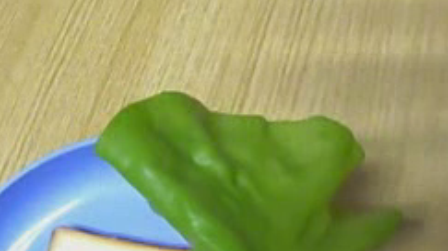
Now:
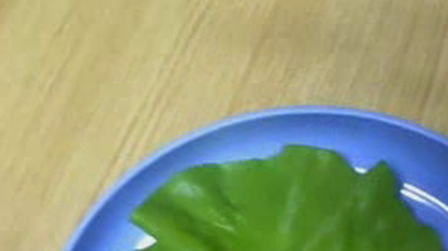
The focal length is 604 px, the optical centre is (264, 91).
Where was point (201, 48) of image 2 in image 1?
[56, 95]
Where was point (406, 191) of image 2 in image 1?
hidden
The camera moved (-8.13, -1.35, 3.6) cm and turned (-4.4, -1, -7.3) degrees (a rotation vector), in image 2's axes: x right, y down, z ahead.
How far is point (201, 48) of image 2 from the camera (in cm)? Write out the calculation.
In image 1: (56, 95)
Lens distortion: too large to triangulate
Depth by eye ≈ 30.2 cm
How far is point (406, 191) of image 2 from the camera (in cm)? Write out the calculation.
In image 1: hidden, so can't triangulate
Depth by eye ≈ 23.7 cm
